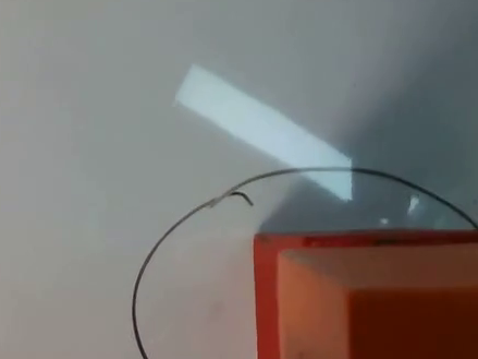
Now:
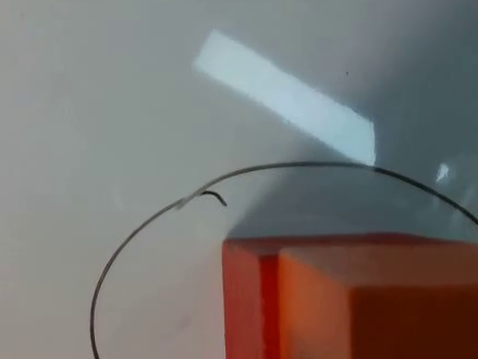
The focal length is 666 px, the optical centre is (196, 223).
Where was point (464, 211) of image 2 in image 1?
[459, 211]
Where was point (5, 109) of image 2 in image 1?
[58, 121]
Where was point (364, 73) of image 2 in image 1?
[370, 90]
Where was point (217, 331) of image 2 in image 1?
[246, 318]
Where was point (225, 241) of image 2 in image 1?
[257, 236]
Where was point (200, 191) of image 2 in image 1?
[230, 192]
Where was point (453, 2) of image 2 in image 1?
[444, 30]
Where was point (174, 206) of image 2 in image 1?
[207, 206]
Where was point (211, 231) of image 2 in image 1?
[240, 229]
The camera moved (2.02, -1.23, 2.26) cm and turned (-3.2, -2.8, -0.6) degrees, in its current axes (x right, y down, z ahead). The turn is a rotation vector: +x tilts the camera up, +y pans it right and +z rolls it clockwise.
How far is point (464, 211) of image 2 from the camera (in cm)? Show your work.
In image 1: (459, 211)
Lens distortion: small
Corrected for the turn = (459, 211) rotated by (3.2, 2.8, 0.6) degrees = (498, 176)
Parallax in y = 176 - 211 = -35 px
Pixels from centre = 176 - 223 = -47 px
Depth = (focal length * move down - pixels from centre * move ahead) / parallax = (666 * (-1.23) - (-47) * 2.26) / (-35) = (-819.18 - (-106.22)) / (-35) = -712.96 / (-35) = 20.4 cm
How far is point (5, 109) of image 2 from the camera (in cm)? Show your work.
In image 1: (58, 121)
Lens distortion: small
Corrected for the turn = (58, 121) rotated by (3.2, 2.8, 0.6) degrees = (92, 82)
Parallax in x = 92 - 5 = 87 px
Pixels from centre = 92 - 196 = -104 px
Depth = (focal length * move right - pixels from centre * move ahead) / parallax = (666 * 2.02 - (-104) * 2.26) / 87 = (1345.32 - (-235.04)) / 87 = 1580.36 / 87 = 18.2 cm
